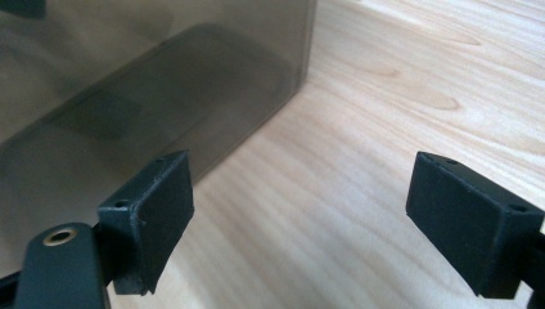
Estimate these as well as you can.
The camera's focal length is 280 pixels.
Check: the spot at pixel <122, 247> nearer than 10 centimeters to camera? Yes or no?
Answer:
yes
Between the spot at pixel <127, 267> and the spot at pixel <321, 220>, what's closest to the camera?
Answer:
the spot at pixel <127, 267>
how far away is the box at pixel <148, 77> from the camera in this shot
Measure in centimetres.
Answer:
10.2 centimeters
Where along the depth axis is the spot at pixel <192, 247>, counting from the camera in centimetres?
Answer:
13.3 centimeters
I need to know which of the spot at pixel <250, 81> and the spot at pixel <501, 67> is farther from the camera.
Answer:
the spot at pixel <501, 67>
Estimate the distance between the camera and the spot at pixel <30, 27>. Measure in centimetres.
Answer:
7.2 centimeters
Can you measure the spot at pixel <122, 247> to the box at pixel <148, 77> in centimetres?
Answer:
6.4 centimeters
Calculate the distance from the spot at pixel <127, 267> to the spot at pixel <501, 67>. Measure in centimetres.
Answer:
23.0 centimeters
